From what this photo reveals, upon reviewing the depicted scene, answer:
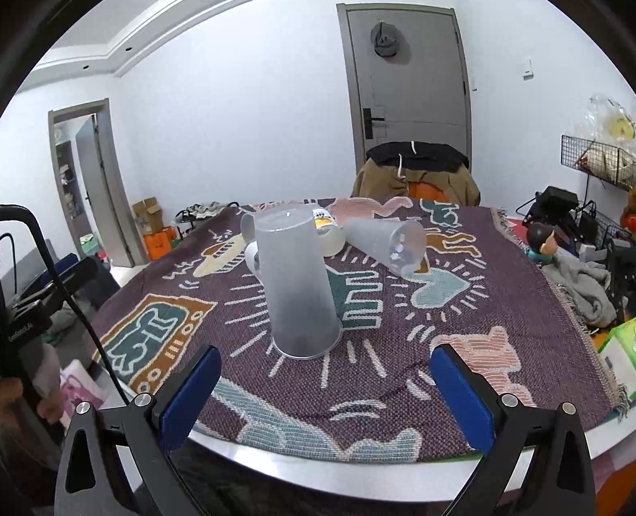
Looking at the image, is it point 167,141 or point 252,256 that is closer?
point 252,256

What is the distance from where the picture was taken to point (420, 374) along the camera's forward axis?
20.6cm

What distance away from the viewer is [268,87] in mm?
1576

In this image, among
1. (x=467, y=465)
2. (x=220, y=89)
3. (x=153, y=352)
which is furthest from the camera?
(x=220, y=89)

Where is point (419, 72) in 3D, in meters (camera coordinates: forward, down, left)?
(1.305, -1.328, -0.694)

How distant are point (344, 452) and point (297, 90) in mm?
1994

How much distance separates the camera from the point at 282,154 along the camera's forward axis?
72.22 inches

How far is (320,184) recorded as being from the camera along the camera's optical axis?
74.79 inches

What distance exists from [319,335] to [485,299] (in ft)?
0.776

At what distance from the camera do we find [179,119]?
1.793 meters

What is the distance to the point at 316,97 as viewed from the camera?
156.6 cm

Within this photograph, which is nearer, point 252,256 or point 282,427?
point 282,427

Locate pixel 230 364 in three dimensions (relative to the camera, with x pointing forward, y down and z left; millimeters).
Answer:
(259, 121, 102)

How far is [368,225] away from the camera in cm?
40.4

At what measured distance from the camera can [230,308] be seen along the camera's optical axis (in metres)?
0.351

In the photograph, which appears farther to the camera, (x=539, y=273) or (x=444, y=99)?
(x=444, y=99)

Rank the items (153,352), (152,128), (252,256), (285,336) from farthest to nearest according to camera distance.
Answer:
(152,128), (252,256), (153,352), (285,336)

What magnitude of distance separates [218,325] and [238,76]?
205.6 centimetres

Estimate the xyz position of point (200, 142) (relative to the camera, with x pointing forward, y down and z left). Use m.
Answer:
(1.887, -1.044, 1.047)

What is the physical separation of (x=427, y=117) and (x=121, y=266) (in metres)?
3.723

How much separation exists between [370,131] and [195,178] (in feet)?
5.212

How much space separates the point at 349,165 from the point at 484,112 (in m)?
1.067

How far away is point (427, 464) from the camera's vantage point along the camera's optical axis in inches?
5.35
